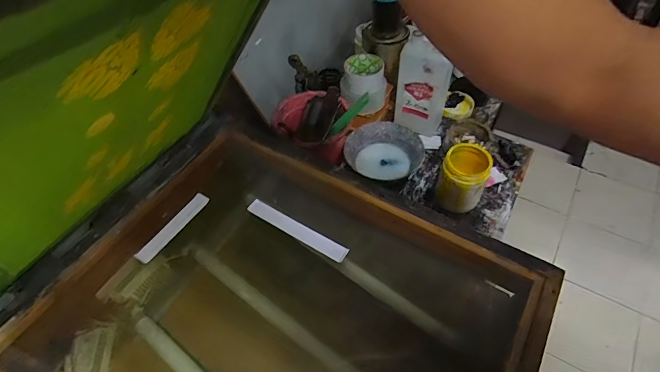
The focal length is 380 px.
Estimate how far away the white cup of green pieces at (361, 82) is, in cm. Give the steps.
Opposite edges: (363, 53), (363, 115)
Real size ≈ 13.6 cm
Apparent size = 115 − 53 = 62 px
Distance from the camera = focal length × real size ÷ apparent size = 380 × 13.6 ÷ 62 = 83.4 cm
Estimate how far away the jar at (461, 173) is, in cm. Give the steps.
Opposite edges: (473, 143), (453, 213)
Real size ≈ 13.4 cm
Apparent size = √((473 − 453)² + (213 − 143)²) = 73 px
Distance from the camera = focal length × real size ÷ apparent size = 380 × 13.4 ÷ 73 = 69.8 cm
